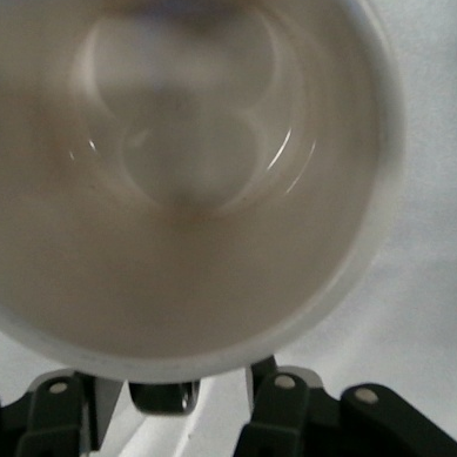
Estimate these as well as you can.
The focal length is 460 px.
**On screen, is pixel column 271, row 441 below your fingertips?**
yes

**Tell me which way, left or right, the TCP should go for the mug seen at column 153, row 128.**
left

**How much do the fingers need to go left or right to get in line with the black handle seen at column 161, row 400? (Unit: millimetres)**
4 millimeters left

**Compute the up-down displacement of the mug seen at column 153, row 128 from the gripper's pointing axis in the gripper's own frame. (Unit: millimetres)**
77 millimeters up

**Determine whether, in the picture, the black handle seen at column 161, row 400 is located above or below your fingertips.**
below

